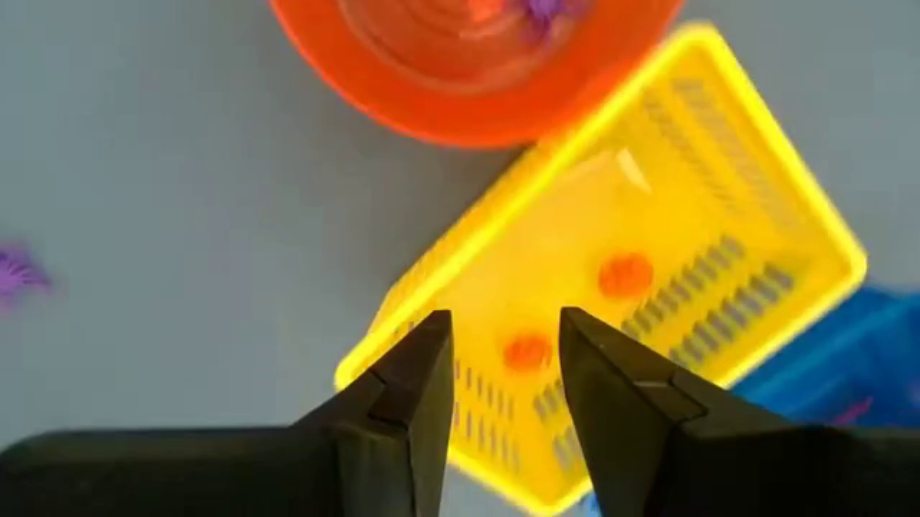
To line up with the purple spider trinket near x=23, y=277, the gripper must shift left.
From the end effector fingertips to the yellow basket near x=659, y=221 it is 0.13 m.
You point straight at the orange bowl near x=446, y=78 after moving 0.01 m left and 0.06 m up.
The picture puts the orange bowl at a depth of 0.17 m.
